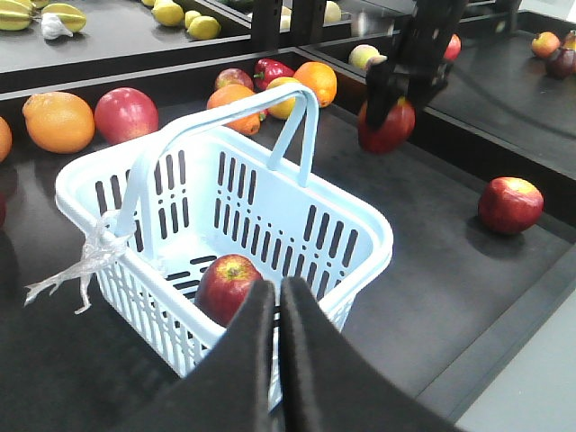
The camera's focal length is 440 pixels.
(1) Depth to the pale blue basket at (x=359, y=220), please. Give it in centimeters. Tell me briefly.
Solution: From the lens, the pale blue basket at (x=359, y=220) is about 40.7 centimeters away.
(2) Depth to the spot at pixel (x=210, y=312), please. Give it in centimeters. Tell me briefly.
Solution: From the lens, the spot at pixel (x=210, y=312) is about 42.3 centimeters away.
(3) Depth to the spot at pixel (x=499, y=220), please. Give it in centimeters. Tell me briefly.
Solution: From the lens, the spot at pixel (x=499, y=220) is about 61.4 centimeters away.
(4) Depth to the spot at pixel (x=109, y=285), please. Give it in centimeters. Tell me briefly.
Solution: From the lens, the spot at pixel (x=109, y=285) is about 41.7 centimeters away.
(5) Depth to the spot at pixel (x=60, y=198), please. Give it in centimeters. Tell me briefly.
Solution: From the lens, the spot at pixel (x=60, y=198) is about 37.4 centimeters away.
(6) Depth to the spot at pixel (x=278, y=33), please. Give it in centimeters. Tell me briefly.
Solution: From the lens, the spot at pixel (x=278, y=33) is about 100.8 centimeters away.
